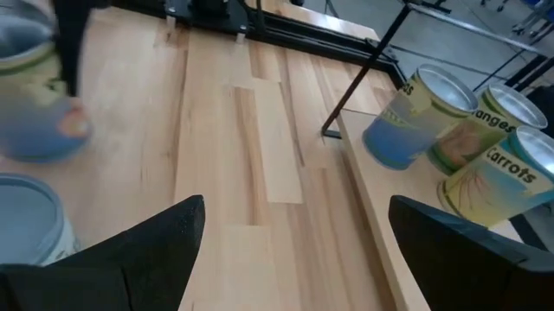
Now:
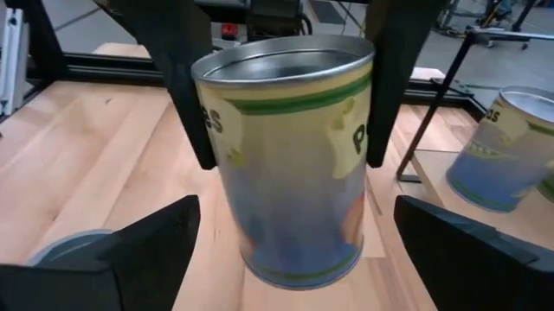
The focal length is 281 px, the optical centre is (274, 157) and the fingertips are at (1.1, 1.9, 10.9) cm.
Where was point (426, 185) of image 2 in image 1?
[345, 142]
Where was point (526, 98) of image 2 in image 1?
[434, 77]
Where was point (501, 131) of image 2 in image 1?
[411, 104]
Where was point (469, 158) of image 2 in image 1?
[383, 123]
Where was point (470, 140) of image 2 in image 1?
[386, 107]
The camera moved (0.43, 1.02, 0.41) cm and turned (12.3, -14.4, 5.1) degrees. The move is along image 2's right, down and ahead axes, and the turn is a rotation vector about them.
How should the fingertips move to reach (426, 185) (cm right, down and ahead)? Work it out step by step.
Match in image 1: (345, 142)
Lens distortion: small
Corrected for the turn = (345, 142) rotated by (-12.3, 14.4, -5.1) degrees = (429, 194)
Shift in y = 194 - 185 = 9 px, too small to triangulate
Depth ≈ 30.0 cm
Right of the camera = (x - centre x) · depth / focal length = (426 - 274) · 30.0 / 281 = 16.2 cm
Down from the camera = (y - centre y) · depth / focal length = (185 - 157) · 30.0 / 281 = 3.0 cm
From the fingertips = (right, down, depth) - fingertips = (16.2, 3.0, 30.0) - (1.1, 1.9, 10.9) = (15.1, 1.1, 19.1) cm
Is that point where the fingertips would close? no
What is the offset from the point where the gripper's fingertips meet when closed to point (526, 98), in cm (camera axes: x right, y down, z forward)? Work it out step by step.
Match in image 1: (434, 77)
Lens distortion: small
Corrected for the turn = (434, 77) rotated by (-12.3, 14.4, -5.1) degrees = (527, 111)
Shift in y = 111 - 98 = 13 px
Pixels from centre = 111 - 157 = -46 px
Depth = (focal length · move down - pixels from centre · move ahead) / shift = (281 · 1.02 - (-46) · 0.41) / 13 = (286.62 - (-18.86)) / 13 = 305.48 / 13 = 23.5 cm
Right of the camera ≈ 21.4 cm
Down from the camera ≈ -4.9 cm
From the fingertips = (right, down, depth) - fingertips = (21.4, -4.9, 23.5) - (1.1, 1.9, 10.9) = (20.3, -6.8, 12.6) cm
Is that point where the fingertips would close? no
